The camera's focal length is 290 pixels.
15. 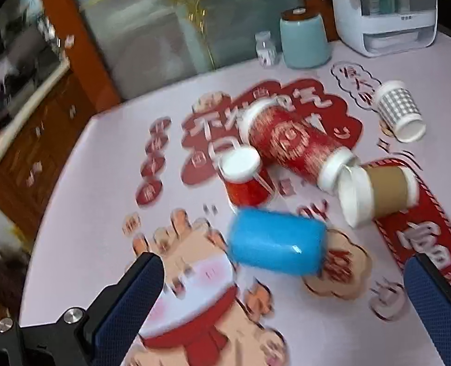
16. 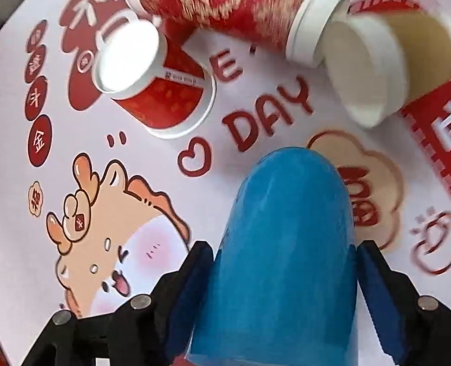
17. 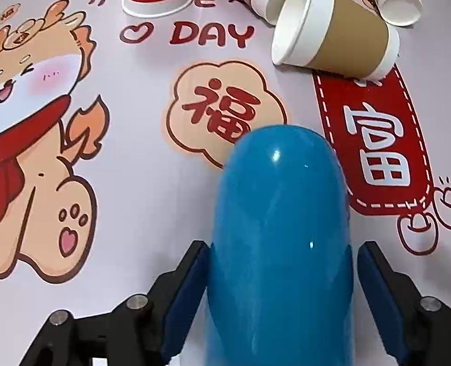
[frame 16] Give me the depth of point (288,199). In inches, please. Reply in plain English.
It's 4.3 inches away.
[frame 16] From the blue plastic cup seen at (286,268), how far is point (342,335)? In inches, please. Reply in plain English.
It's about 1.2 inches.
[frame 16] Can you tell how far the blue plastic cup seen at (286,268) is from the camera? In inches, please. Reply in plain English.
Somewhere near 3.6 inches.
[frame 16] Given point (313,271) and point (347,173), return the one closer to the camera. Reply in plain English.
I'd say point (313,271).
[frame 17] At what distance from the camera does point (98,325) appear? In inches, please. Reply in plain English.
Close to 3.0 inches.
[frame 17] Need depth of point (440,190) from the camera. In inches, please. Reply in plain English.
That's 7.1 inches.
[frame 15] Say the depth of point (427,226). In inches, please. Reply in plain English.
Depth: 11.4 inches.
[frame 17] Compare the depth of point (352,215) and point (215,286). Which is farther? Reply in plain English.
Point (352,215) is the farther one.
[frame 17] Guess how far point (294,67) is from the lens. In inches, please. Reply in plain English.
Estimated at 8.3 inches.
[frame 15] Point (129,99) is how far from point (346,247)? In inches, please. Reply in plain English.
Estimated: 30.6 inches.
